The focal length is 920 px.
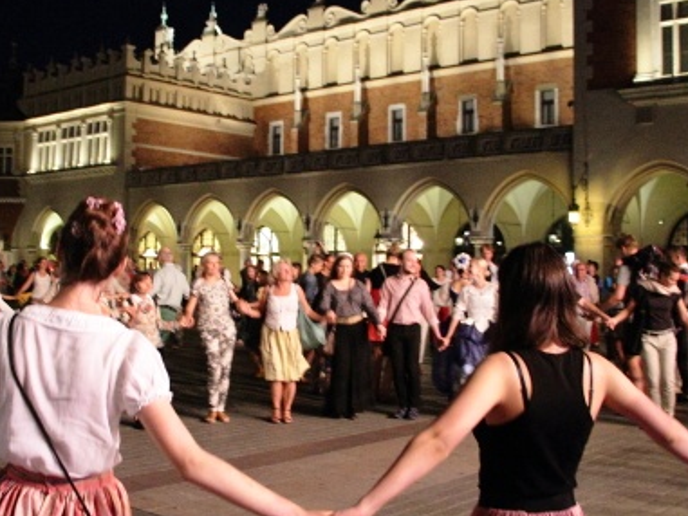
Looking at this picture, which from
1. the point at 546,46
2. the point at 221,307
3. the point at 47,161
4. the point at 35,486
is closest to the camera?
the point at 35,486

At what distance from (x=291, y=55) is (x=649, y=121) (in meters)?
22.1

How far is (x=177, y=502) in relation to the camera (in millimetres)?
6579

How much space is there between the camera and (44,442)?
8.09 ft

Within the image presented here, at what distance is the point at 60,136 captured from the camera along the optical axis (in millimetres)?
42674

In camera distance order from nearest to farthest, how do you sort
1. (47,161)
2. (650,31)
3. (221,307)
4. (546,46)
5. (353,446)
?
(353,446) < (221,307) < (650,31) < (546,46) < (47,161)

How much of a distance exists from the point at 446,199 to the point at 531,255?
30.1m

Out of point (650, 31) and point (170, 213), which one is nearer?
point (650, 31)

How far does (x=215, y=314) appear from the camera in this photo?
10.5 meters

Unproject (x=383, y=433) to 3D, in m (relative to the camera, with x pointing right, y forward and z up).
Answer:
(0.41, 9.73, -1.84)

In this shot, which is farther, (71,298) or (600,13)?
(600,13)

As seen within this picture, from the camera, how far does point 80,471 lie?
8.19 ft

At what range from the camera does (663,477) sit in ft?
25.4

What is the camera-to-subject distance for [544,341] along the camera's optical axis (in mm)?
2835

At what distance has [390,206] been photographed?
95.8 feet

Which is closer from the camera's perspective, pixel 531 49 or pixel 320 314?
pixel 320 314

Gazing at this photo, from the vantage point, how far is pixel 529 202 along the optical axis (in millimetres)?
30908

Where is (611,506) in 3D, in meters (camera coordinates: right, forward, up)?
(1.90, 6.73, -1.77)

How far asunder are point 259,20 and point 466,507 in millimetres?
39432

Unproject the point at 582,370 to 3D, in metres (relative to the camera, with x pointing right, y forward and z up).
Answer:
(0.72, 2.85, -0.34)

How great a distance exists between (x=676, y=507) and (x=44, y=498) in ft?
17.8

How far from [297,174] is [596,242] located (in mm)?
11565

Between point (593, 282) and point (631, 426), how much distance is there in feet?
16.0
